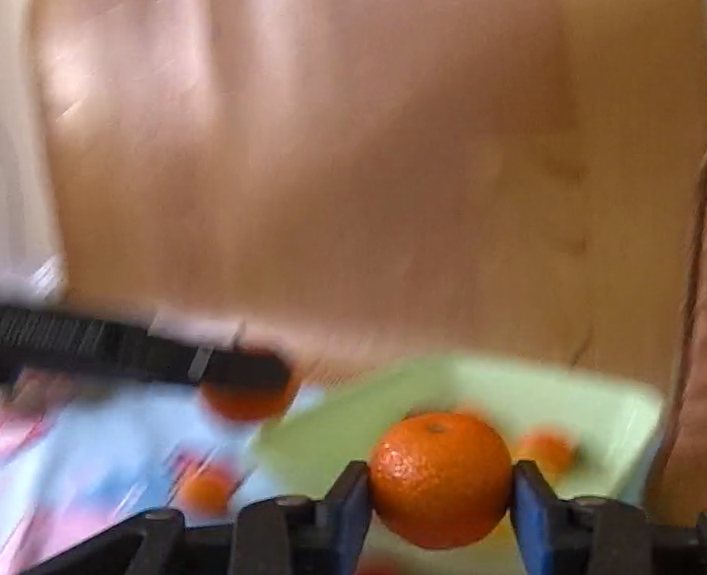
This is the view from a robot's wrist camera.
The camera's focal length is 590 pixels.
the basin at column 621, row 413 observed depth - 30.3 cm
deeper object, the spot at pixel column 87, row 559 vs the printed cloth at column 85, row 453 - the printed cloth at column 85, row 453
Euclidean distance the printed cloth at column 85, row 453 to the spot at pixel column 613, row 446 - 37.4 cm
